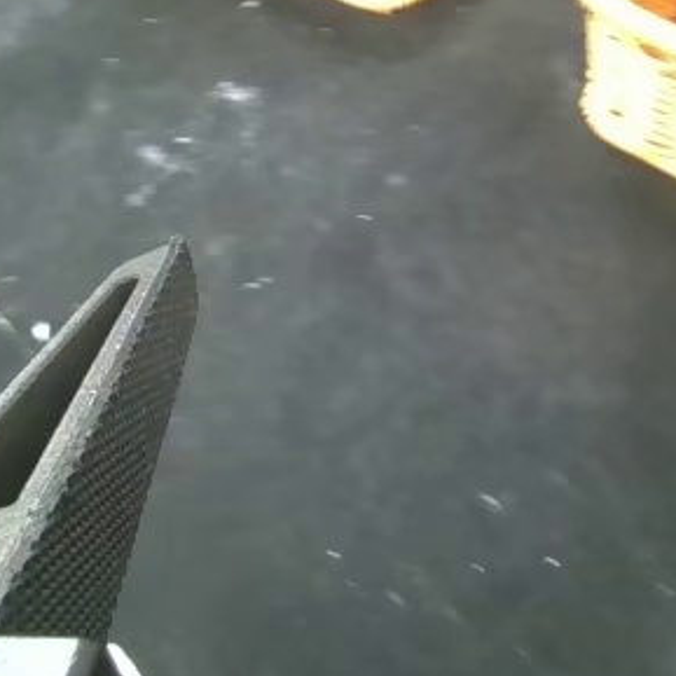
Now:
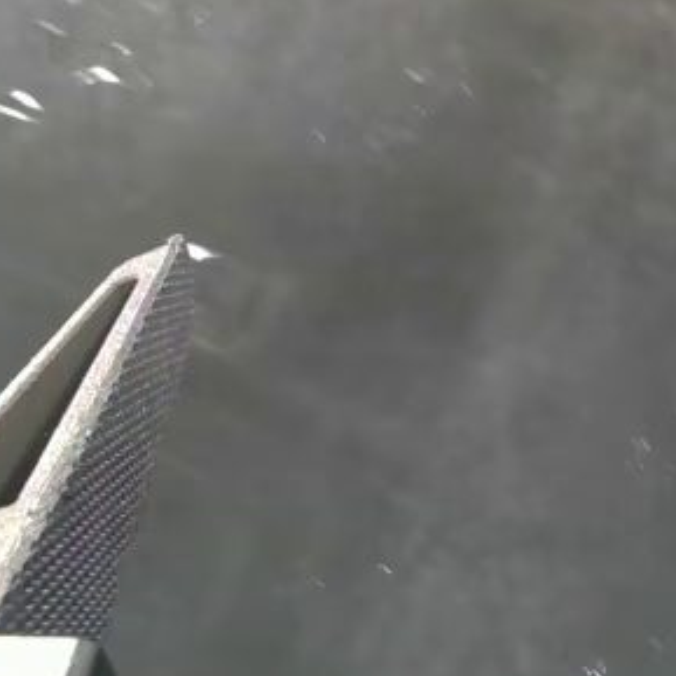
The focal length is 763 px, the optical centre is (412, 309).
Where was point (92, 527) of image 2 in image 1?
on the gripper
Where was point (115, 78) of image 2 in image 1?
hidden
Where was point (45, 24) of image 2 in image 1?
[98, 225]
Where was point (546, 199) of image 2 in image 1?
out of view
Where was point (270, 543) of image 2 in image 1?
out of view
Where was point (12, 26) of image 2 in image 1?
[65, 216]
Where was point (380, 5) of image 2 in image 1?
[481, 351]
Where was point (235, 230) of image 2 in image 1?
[182, 655]
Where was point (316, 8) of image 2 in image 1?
[400, 323]
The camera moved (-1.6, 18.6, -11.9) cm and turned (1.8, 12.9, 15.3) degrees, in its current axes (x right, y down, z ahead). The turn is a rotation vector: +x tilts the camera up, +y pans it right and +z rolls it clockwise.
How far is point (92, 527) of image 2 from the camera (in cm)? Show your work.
In image 1: it moves with the camera, so can't triangulate
Depth by eye ~ 9.1 cm
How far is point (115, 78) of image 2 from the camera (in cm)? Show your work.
In image 1: hidden, so can't triangulate
Depth by eye ~ 40.5 cm
